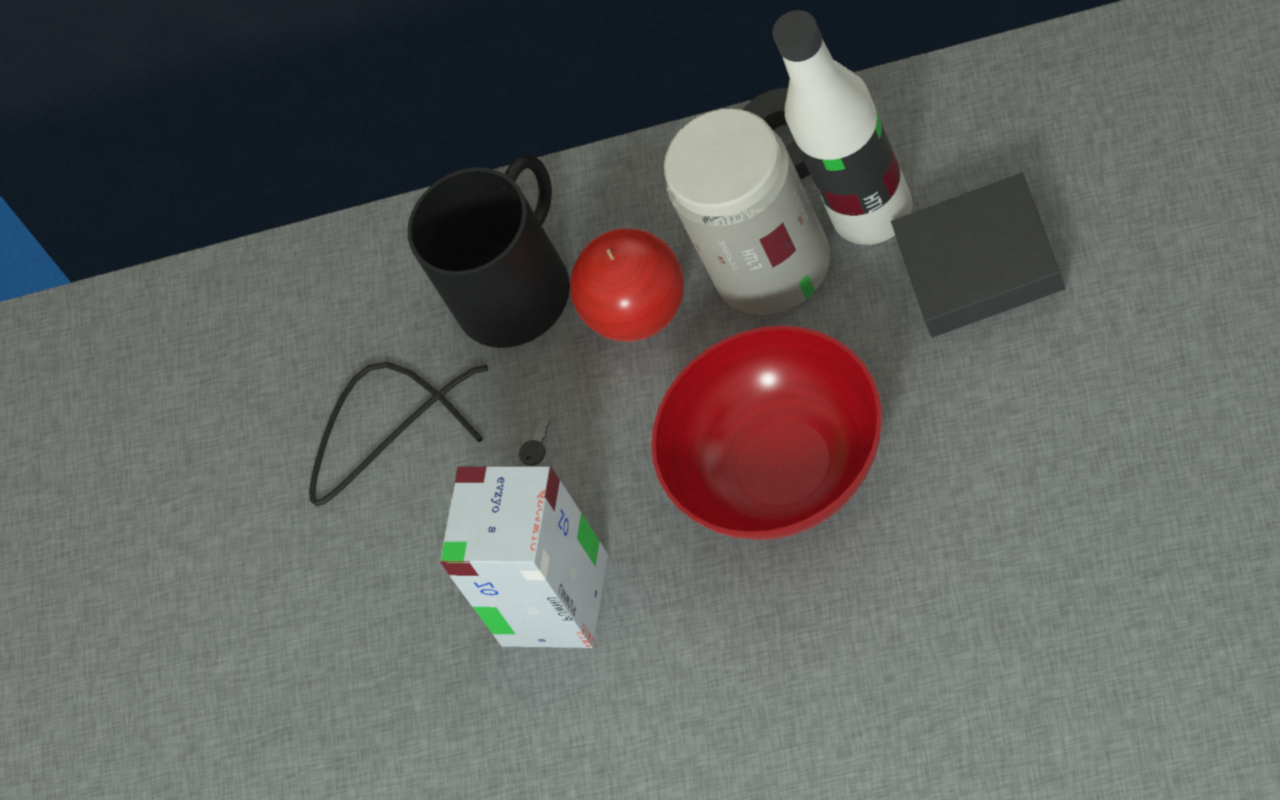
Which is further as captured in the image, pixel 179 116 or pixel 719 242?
pixel 179 116

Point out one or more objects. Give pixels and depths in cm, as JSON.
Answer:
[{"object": "bottle", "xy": [840, 136], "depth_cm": 246.6}, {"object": "mug", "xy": [477, 236], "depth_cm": 265.0}]

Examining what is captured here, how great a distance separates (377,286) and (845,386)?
39.2 centimetres

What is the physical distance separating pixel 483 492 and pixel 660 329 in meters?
0.229

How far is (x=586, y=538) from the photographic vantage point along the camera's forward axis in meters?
2.477

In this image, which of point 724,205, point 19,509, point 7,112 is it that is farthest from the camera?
point 7,112

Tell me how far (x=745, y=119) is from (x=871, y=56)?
0.661 metres

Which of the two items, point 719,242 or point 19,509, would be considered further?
point 19,509

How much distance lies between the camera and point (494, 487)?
2412 mm

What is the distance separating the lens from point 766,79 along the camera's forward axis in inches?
123.36

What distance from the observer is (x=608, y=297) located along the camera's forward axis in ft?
8.346

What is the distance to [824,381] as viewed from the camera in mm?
2516

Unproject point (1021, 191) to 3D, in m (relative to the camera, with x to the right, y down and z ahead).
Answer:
(0.269, -0.147, 2.541)

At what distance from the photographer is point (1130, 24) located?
2612 mm

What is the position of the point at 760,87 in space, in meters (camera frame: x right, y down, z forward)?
(0.105, -0.272, 3.142)

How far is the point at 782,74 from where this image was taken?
3.130m

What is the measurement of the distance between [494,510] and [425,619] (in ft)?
0.543

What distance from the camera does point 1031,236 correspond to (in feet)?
8.269
